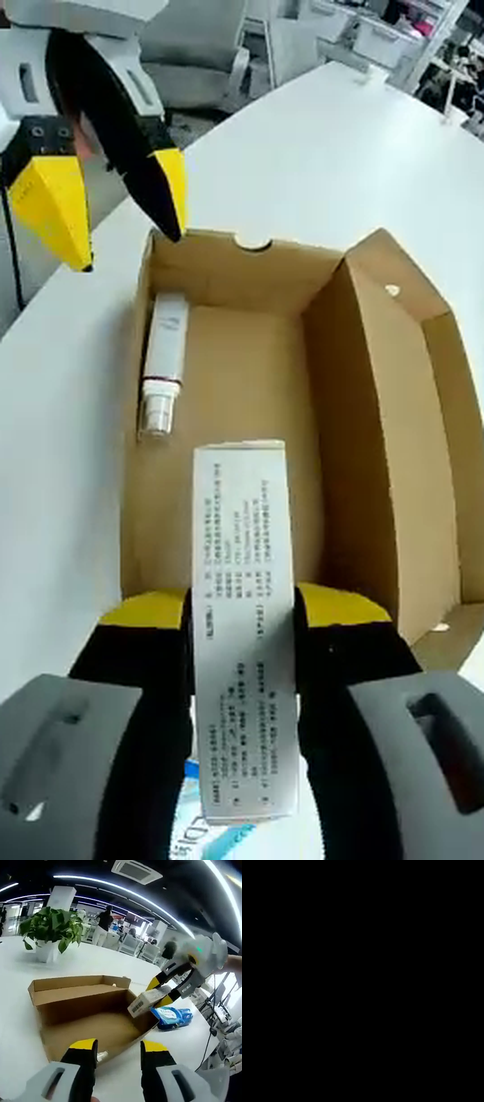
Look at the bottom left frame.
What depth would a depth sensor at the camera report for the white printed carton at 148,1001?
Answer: 187 millimeters
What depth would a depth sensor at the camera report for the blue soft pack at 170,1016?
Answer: 399 millimeters
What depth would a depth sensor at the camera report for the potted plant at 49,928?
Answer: 325 millimeters
